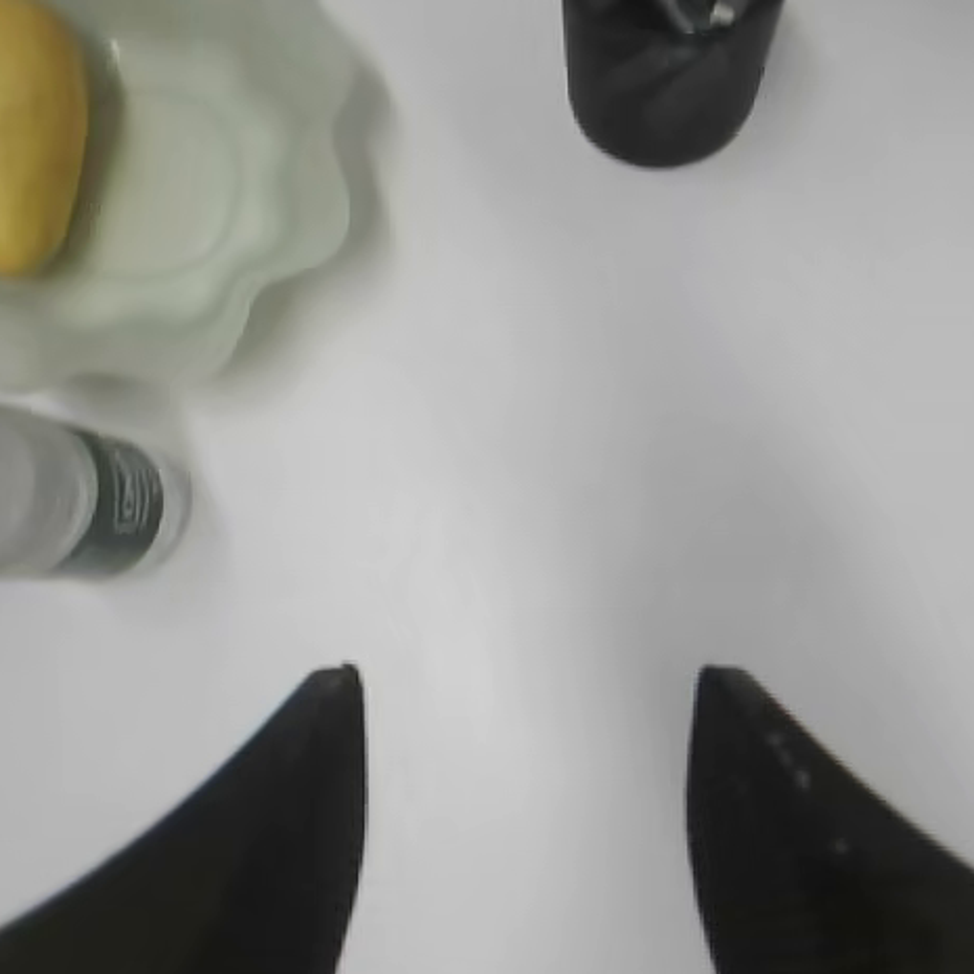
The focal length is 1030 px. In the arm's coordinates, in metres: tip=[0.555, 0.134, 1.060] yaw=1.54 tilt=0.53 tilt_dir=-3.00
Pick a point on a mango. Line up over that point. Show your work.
Mango: at (11, 130)
Spot straight below the gripper: (580, 659)
Offset right in the picture ≈ -0.213 m
Offset up in the picture ≈ 0.196 m
Picture right, in the arm's axes = (cos(yaw), sin(yaw)) = (cos(1.54), sin(1.54)) = (0.031, 1.000)
Picture up, in the arm's axes = (-sin(yaw), cos(yaw)) = (-1.000, 0.031)
Move = offset right × picture right + offset up × picture up = -0.213 × (0.031, 1.000) + 0.196 × (-1.000, 0.031) = (-0.203, -0.207) m
New position = tip + move = (0.555, 0.134) + (-0.203, -0.207) = (0.352, -0.073) m
Length of the move = √((-0.203)² + (-0.207)²) = 0.290 m
Lined up before moving (within 0.02 m)? 0.290 ≥ 0.02, so no
